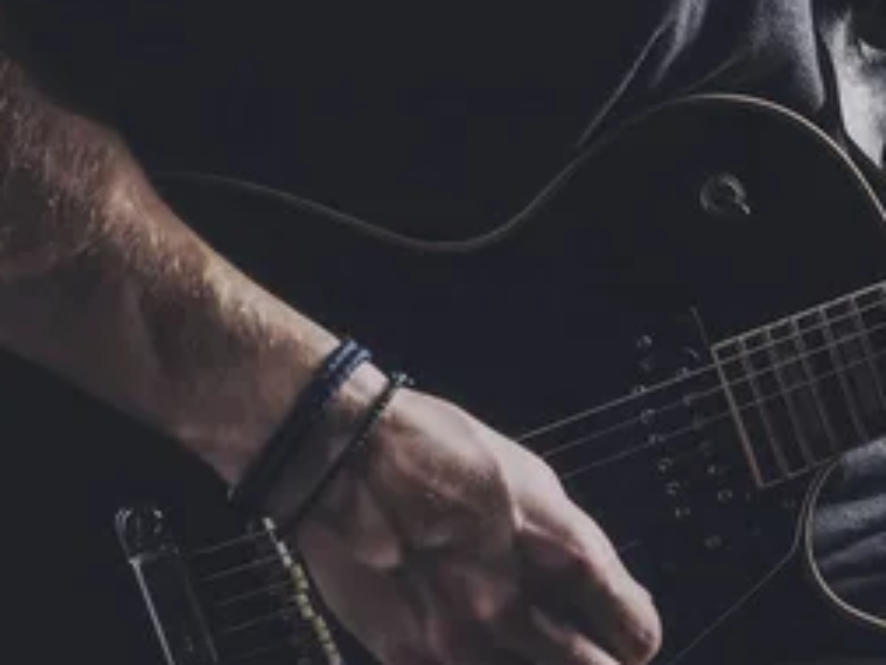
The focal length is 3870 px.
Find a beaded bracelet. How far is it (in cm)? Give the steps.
Position in the image: (295, 428)
Endpoints: (236, 509), (355, 344)
Size in the image = sqrt((355 - 236)^2 + (509 - 344)^2) = 203 px
Actual size ≈ 7.4 cm
Depth = focal length * actual size / size in the image = 3870 * 7.4 / 203 = 141.1 cm
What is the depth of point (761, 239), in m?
1.464
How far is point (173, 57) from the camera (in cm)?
142.4
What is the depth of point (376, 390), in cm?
141.1
